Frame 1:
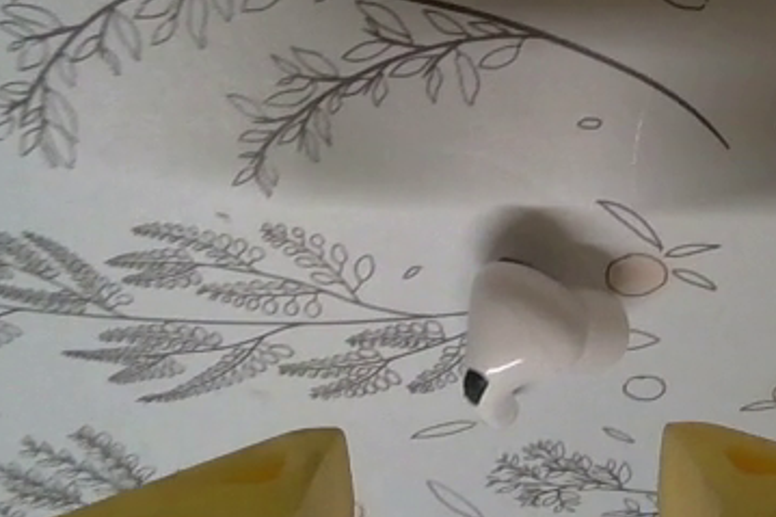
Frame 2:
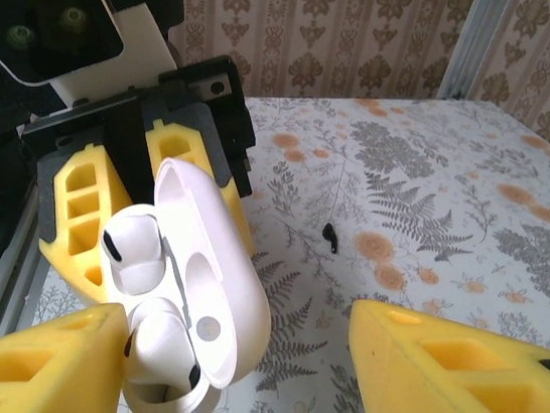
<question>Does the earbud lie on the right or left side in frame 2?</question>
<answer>left</answer>
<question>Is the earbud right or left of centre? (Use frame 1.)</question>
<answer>right</answer>
